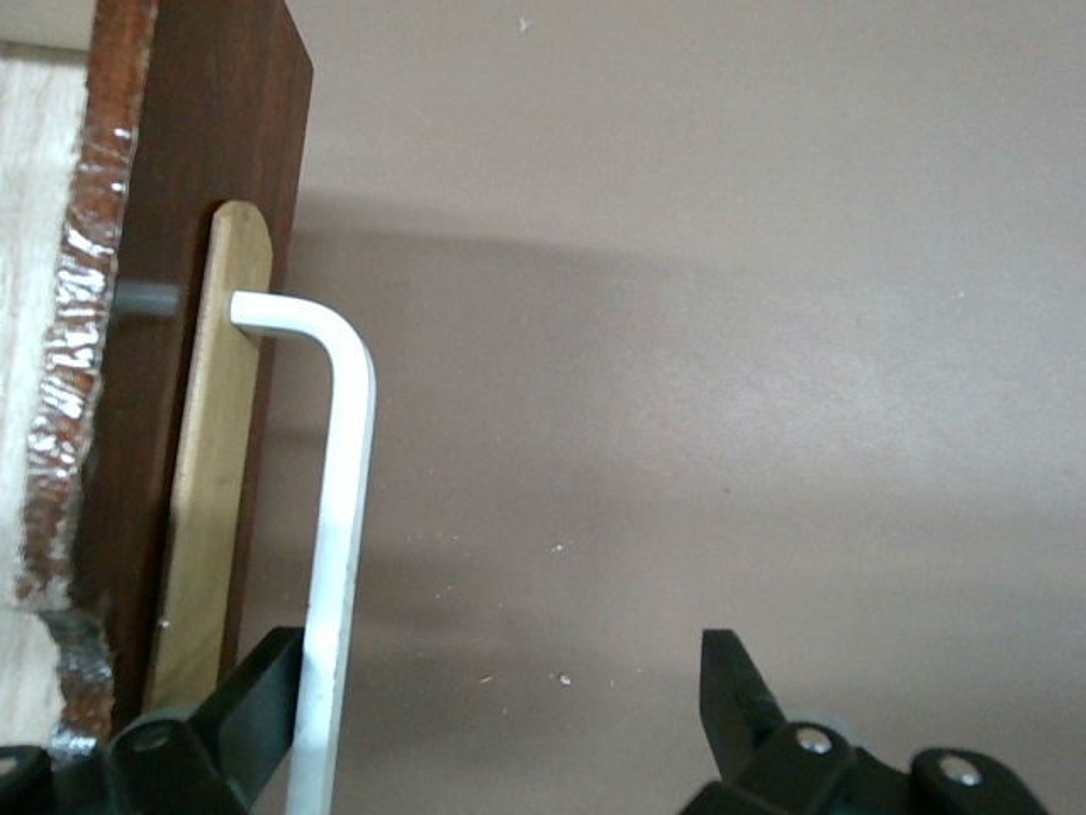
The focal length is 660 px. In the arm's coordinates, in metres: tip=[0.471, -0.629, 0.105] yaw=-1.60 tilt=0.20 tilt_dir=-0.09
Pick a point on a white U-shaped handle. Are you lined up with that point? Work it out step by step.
White U-shaped handle: at (258, 313)
Spot straight below the gripper: (521, 594)
Error right in the picture ≈ -0.050 m
Error up in the picture ≈ 0.083 m
Picture right, in the arm's axes = (cos(yaw), sin(yaw)) = (cos(-1.60), sin(-1.60)) = (-0.029, -1.000)
Picture up, in the arm's axes = (-sin(yaw), cos(yaw)) = (1.000, -0.029)
Move = error right × picture right + error up × picture up = -0.050 × (-0.029, -1.000) + 0.083 × (1.000, -0.029) = (0.084, 0.048) m
New position = tip + move = (0.471, -0.629) + (0.084, 0.048) = (0.555, -0.581) m
Length of the move = √(0.084² + 0.048²) = 0.097 m
Lined up (within 0.02 m)? 0.097 ≥ 0.02, so no
